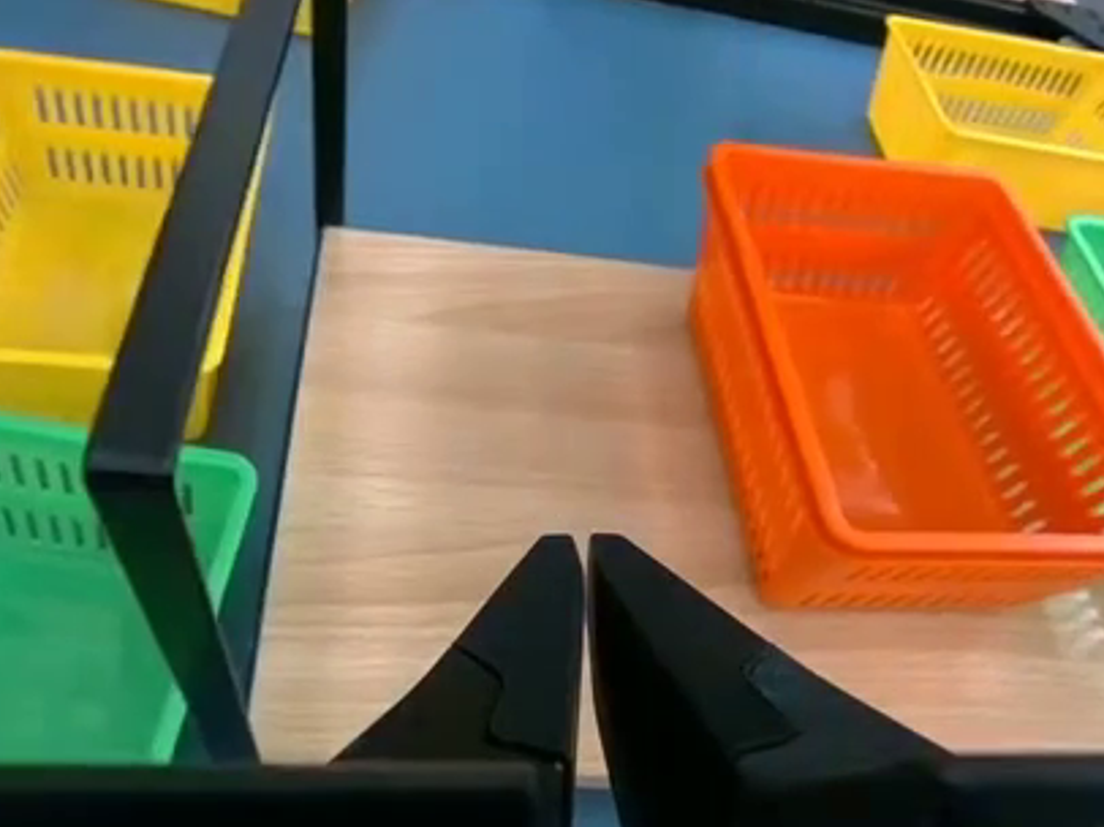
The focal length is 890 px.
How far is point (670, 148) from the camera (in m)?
0.47
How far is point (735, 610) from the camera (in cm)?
25.9
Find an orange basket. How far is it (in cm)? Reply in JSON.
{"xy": [953, 469], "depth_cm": 30.3}
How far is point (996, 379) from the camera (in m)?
0.30
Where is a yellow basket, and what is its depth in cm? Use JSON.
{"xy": [996, 102], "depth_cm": 52.2}
